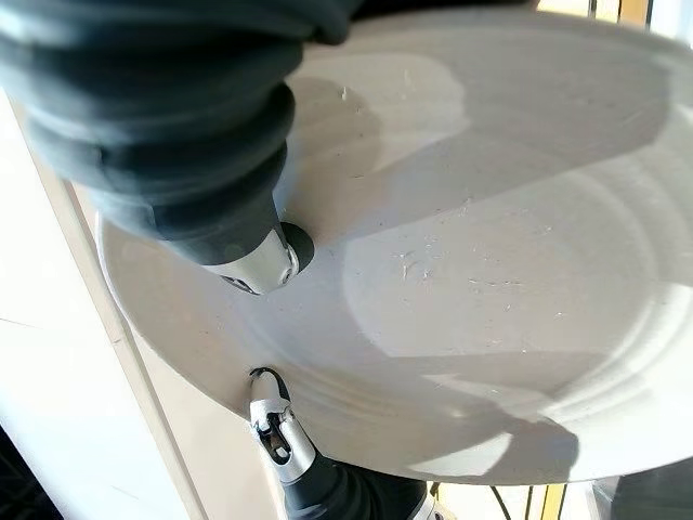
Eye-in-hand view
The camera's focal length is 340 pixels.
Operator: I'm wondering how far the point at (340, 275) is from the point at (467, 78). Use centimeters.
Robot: Best guess: 9.1 centimeters.
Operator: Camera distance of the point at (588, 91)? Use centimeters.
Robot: The depth is 7.8 centimeters.
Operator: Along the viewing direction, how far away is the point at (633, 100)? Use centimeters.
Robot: Close to 7.8 centimeters.
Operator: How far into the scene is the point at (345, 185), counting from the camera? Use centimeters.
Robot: It's about 11.3 centimeters away.
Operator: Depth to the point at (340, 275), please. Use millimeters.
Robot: 154 millimeters.
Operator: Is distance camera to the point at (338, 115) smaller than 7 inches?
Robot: yes
